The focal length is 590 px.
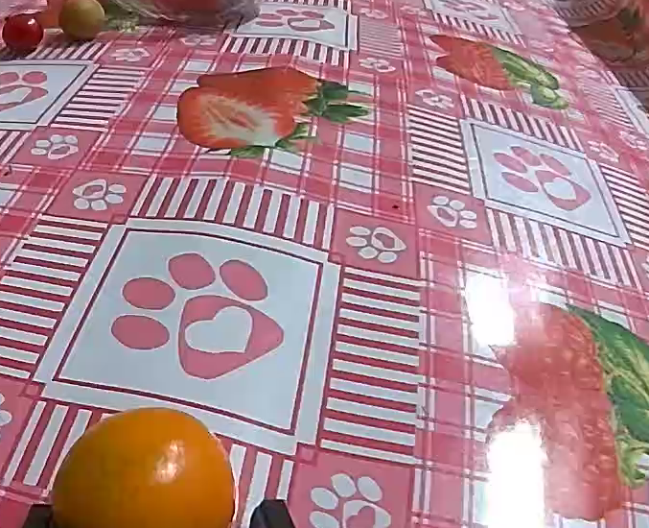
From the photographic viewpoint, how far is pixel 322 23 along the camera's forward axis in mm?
346

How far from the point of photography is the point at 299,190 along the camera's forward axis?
21.3 centimetres

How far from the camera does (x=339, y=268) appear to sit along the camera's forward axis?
0.19 metres

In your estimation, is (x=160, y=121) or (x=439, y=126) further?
(x=439, y=126)

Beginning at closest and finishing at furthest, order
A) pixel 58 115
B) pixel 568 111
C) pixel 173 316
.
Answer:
1. pixel 173 316
2. pixel 58 115
3. pixel 568 111

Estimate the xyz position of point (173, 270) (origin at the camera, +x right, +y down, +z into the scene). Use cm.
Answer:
(-4.5, 0.2, 17.3)

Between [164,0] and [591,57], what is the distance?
1.036ft

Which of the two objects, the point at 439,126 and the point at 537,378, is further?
the point at 439,126

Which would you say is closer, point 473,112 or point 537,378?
point 537,378

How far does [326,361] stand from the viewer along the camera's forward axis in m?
0.16

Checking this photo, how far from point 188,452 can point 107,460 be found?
0.048ft

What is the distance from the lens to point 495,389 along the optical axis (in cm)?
16.3

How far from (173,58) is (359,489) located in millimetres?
237

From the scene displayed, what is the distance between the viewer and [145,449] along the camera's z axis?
9.6 cm

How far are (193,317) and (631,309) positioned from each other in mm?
161

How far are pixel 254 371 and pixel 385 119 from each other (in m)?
0.15

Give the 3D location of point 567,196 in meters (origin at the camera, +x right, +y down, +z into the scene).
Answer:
(0.111, -0.034, 0.251)

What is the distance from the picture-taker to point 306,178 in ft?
0.72

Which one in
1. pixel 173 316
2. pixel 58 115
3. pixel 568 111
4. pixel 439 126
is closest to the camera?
pixel 173 316

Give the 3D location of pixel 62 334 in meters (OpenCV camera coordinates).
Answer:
(-0.072, 0.018, 0.150)

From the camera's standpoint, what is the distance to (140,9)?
0.31 m

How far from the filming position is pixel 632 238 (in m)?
0.24

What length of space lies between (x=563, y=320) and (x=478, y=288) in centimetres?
3.2
